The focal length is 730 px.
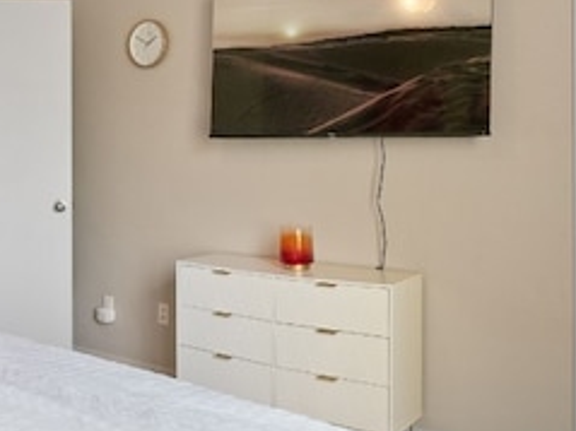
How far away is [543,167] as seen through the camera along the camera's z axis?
2828 millimetres

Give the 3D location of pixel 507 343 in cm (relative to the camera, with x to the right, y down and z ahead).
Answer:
(78, 46, 295)

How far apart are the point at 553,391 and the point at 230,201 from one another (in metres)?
1.52

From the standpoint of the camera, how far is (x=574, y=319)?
2.81 metres

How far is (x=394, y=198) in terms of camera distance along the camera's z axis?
311 centimetres

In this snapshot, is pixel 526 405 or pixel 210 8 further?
pixel 210 8

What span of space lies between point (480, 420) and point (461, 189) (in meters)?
0.87

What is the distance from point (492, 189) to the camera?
293 cm

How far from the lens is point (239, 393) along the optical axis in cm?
308

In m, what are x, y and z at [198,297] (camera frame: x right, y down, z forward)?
(-0.39, 0.34, 3.15)

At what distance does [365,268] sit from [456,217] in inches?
16.6

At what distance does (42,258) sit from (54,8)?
1.33m

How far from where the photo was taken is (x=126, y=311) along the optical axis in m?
3.92

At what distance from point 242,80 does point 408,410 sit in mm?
1547

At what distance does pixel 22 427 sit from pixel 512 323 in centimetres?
210

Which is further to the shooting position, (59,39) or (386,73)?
(59,39)

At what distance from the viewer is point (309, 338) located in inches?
115

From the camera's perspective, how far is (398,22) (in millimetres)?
2987

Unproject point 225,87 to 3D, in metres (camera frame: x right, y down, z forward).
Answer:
(-0.30, -0.60, 3.40)

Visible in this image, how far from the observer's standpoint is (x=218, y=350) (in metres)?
3.10
